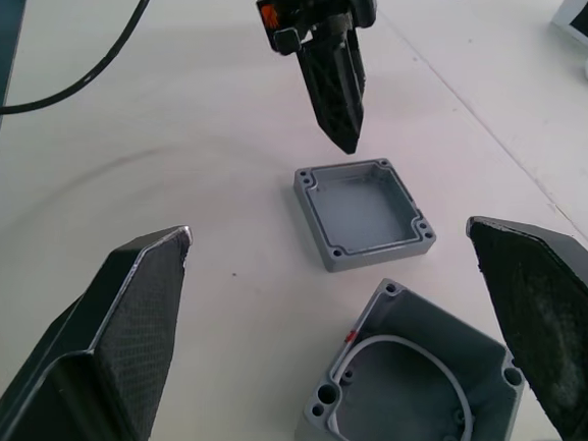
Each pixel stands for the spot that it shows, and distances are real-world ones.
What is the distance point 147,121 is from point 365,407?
0.251 m

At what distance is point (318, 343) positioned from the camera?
0.216 metres

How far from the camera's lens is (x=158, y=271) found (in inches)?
3.21

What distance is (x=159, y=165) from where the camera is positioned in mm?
285

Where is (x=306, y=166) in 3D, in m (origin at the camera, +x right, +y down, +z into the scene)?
(0.009, -0.040, 0.300)

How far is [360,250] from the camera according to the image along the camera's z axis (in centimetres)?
24.0

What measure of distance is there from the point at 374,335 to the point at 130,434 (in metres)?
0.159

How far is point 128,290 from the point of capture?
69 millimetres

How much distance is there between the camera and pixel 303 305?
0.229 meters

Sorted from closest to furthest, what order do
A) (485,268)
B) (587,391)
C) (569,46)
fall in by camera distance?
(587,391) → (485,268) → (569,46)

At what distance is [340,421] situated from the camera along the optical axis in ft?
0.618

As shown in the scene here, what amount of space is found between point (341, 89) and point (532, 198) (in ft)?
0.626

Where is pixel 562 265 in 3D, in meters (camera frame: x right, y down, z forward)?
(0.046, 0.008, 0.069)

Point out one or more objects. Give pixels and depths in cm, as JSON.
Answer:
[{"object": "box", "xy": [407, 382], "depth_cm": 20.1}]

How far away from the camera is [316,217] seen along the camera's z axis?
0.252 m

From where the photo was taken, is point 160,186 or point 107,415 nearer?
point 107,415

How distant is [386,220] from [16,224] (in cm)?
23.2

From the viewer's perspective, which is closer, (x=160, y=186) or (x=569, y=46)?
(x=160, y=186)
